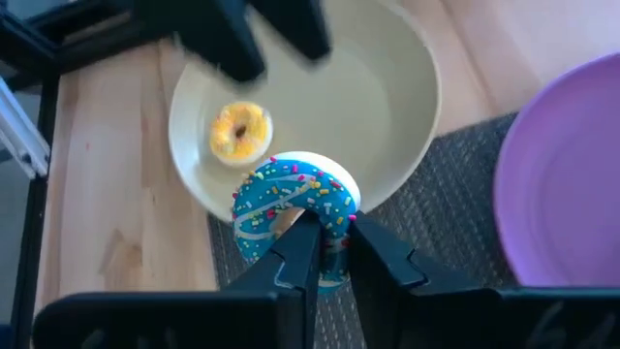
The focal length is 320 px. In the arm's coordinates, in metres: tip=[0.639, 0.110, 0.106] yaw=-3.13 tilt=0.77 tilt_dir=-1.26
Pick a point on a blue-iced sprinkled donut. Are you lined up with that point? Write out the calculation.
Blue-iced sprinkled donut: pixel (300, 179)
Where the gripper would land, going straight down: (339, 228)
Error right in the picture: about -0.007 m
Error up in the picture: about 0.011 m
Picture right, in the arm's axes = (cos(yaw), sin(yaw)) = (cos(-3.13), sin(-3.13)) = (-1.000, -0.012)
Picture up, in the arm's axes = (-sin(yaw), cos(yaw)) = (0.012, -1.000)
Move = error right * picture right + error up * picture up = -0.007 * (-1.000, -0.012) + 0.011 * (0.012, -1.000) = (0.007, -0.011) m
Target = tip + move = (0.639, 0.110) + (0.007, -0.011) = (0.646, 0.099) m
Distance to move = sqrt(0.007^2 + (-0.011)^2) = 0.013 m
Lined up (within 0.02 m)? 0.013 < 0.02, so yes
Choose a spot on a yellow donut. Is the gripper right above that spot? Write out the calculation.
Yellow donut: pixel (242, 127)
Where the gripper would land, going straight down: (339, 228)
Error right in the picture: about -0.083 m
Error up in the picture: about 0.093 m
Picture right, in the arm's axes = (cos(yaw), sin(yaw)) = (cos(-3.13), sin(-3.13)) = (-1.000, -0.012)
Picture up, in the arm's axes = (-sin(yaw), cos(yaw)) = (0.012, -1.000)
Move = error right * picture right + error up * picture up = -0.083 * (-1.000, -0.012) + 0.093 * (0.012, -1.000) = (0.084, -0.092) m
Target = tip + move = (0.639, 0.110) + (0.084, -0.092) = (0.723, 0.018) m
Distance to move = sqrt(0.084^2 + (-0.092)^2) = 0.125 m
Lined up (within 0.02 m)? 0.125 >= 0.02, so no
